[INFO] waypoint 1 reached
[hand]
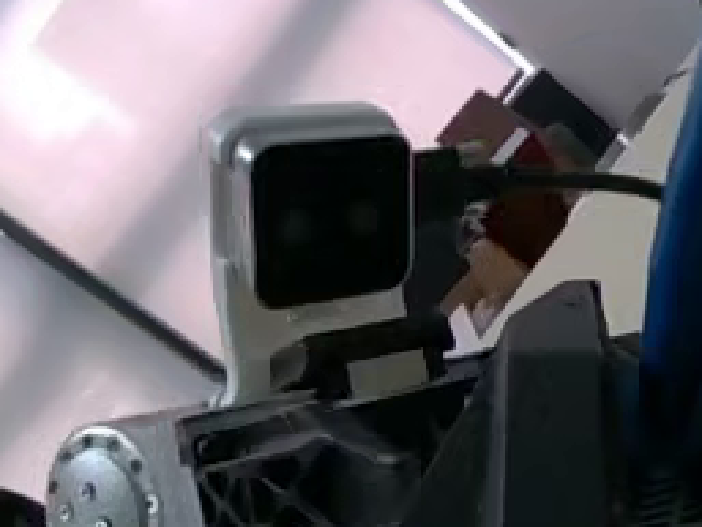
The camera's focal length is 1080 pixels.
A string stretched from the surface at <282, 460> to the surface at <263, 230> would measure 2 in.
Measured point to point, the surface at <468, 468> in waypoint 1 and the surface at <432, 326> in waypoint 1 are 8 in apart.
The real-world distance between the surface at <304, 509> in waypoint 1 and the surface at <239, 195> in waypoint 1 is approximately 3 in.
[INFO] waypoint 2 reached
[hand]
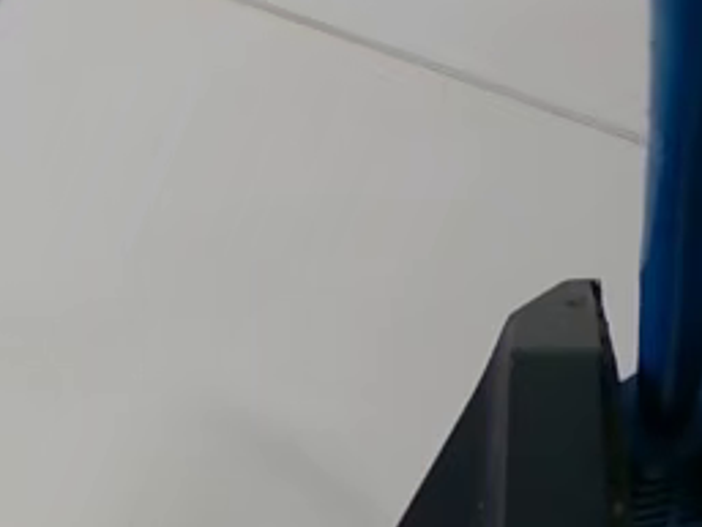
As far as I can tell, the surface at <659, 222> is 3 in from the camera.
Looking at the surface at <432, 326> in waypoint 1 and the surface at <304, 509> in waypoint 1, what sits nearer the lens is the surface at <304, 509> in waypoint 1.
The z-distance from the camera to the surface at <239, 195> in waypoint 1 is 10 in.
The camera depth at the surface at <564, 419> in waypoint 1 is 3 in.
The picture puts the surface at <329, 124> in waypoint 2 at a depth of 16 in.
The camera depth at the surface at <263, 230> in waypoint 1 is 10 in.
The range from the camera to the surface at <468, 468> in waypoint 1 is 3 in.
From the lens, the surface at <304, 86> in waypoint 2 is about 16 in away.
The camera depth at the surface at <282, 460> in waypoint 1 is 9 in.
